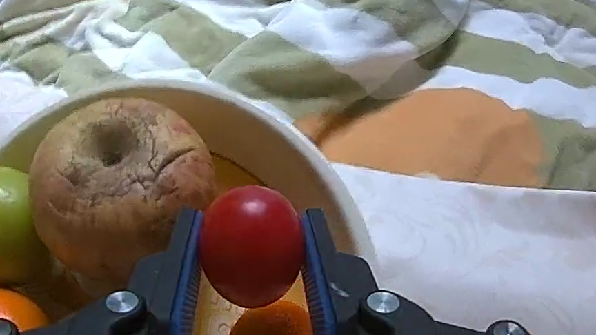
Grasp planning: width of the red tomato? Around 0.026 m
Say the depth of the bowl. Around 0.176 m
